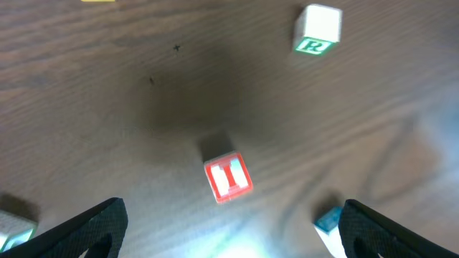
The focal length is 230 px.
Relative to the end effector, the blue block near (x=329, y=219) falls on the right.
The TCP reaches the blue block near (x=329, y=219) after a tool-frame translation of 8.5 cm right, 8.6 cm down and 7.4 cm forward.
